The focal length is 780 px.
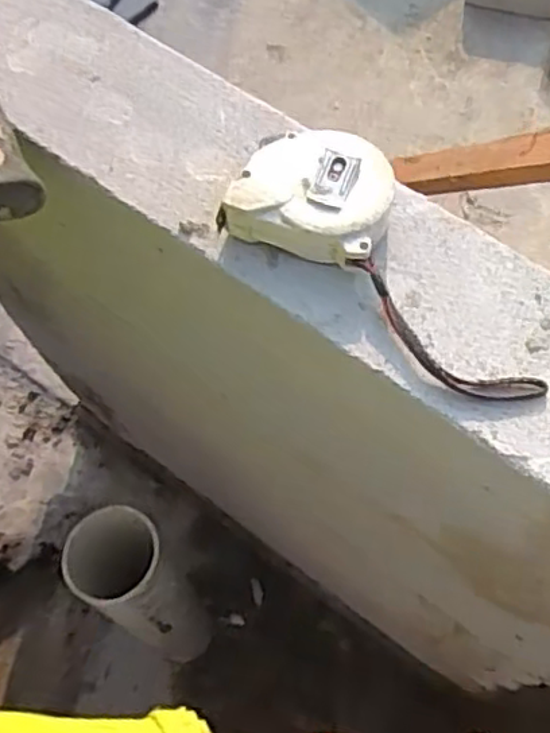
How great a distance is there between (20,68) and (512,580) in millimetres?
417

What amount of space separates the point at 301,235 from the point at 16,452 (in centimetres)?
99.9

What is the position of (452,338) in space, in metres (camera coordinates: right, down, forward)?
(0.087, -0.015, 0.370)

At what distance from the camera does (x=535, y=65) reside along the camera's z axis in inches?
62.28

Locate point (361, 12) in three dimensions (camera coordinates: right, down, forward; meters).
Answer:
(0.196, -0.788, 1.633)

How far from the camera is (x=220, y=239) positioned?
15.46 inches

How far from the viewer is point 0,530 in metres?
1.150

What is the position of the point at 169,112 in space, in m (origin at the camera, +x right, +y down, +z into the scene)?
(-0.056, -0.143, 0.427)

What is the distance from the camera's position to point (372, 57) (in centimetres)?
160.0

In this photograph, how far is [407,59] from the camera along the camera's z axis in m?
1.586

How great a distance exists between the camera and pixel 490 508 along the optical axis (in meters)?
0.410

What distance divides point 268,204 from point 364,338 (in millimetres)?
78

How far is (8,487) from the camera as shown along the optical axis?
1240 millimetres

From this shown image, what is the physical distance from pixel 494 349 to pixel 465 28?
4.958 feet

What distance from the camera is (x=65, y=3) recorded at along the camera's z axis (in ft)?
1.528

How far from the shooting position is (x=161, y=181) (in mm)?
410

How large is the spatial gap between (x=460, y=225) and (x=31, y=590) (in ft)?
3.089
